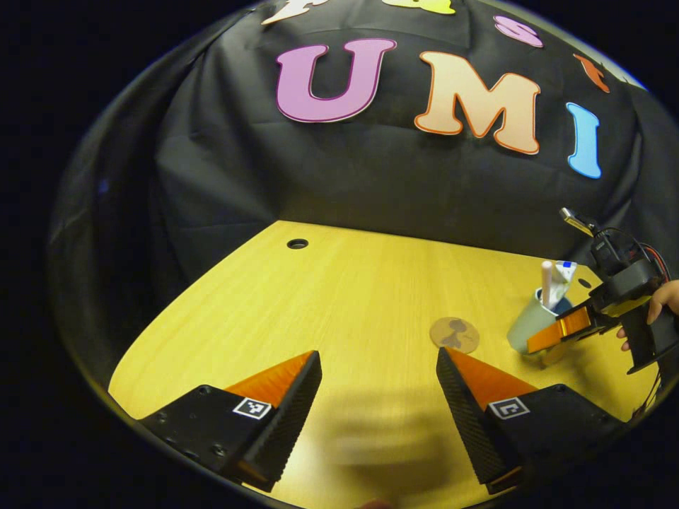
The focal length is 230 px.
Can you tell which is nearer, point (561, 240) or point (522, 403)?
point (522, 403)

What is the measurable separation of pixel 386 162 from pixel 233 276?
0.452 meters

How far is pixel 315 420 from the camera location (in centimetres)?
18.1

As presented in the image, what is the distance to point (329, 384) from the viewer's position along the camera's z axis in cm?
22.8

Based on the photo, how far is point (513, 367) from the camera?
21.8 cm

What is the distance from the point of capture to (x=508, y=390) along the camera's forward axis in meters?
0.068

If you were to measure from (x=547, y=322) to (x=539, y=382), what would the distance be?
4.42 inches

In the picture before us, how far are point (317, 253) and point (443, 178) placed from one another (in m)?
0.369

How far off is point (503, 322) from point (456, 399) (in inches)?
12.73

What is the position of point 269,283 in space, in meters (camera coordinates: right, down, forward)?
(-0.133, 0.061, 0.411)

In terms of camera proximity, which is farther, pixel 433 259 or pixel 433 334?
pixel 433 259

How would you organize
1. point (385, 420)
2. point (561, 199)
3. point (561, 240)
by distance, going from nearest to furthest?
point (385, 420)
point (561, 199)
point (561, 240)

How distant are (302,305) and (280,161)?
1.406 ft

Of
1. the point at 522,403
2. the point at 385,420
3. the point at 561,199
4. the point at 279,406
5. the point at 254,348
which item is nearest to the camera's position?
the point at 522,403

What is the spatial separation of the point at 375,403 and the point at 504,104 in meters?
0.720

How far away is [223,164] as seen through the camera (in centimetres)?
53.8

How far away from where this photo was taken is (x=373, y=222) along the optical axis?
2.000 feet

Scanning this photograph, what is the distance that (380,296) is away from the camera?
386mm

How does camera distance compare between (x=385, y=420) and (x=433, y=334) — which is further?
(x=433, y=334)

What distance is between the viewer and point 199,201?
567 millimetres

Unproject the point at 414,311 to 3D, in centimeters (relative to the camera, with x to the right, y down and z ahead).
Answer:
(12.1, 10.8, 35.0)

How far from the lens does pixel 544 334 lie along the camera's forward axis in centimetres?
17.3

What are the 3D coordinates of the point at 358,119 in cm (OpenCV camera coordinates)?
(2.7, -36.1, 44.8)
